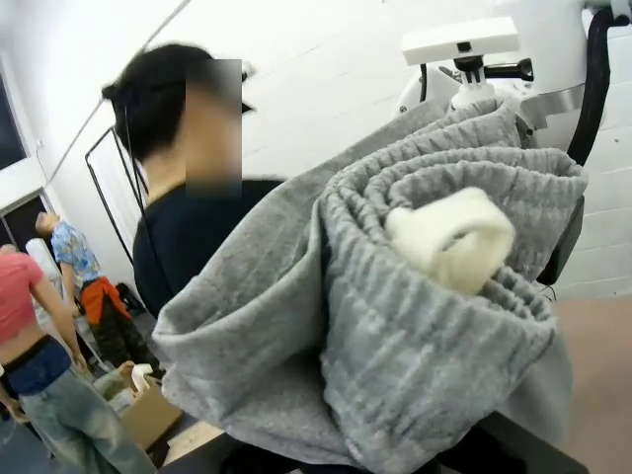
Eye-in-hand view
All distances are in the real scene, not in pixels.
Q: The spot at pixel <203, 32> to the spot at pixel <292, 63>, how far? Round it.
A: It's about 0.7 m.
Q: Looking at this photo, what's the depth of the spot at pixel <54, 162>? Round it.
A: Estimated at 3.5 m.
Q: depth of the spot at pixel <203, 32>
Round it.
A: The camera is 1.9 m from the spot at pixel <203, 32>.
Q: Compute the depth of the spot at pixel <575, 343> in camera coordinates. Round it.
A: Estimated at 0.6 m.
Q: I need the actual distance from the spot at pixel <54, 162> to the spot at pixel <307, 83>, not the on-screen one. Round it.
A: Approximately 3.6 m.
